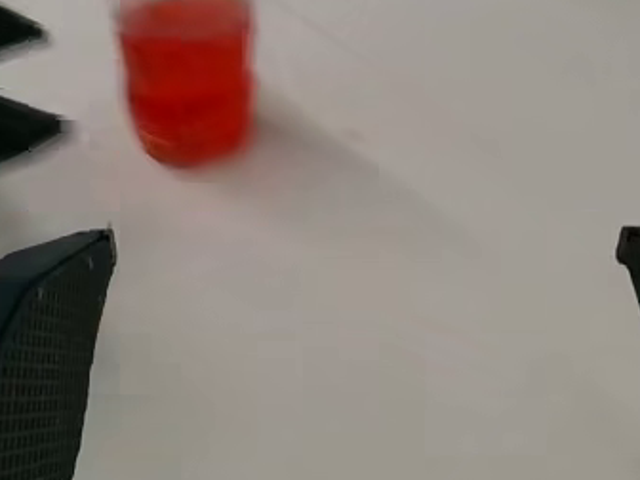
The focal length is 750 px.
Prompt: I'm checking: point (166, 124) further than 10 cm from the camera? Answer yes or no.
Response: Yes

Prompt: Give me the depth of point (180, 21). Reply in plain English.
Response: 29.9 cm or so.

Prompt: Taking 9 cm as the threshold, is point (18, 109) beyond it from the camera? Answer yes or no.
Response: Yes

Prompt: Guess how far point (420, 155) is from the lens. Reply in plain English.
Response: Roughly 37.0 cm from the viewpoint.

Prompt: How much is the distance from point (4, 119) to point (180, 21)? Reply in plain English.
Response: The distance is about 10.3 cm.

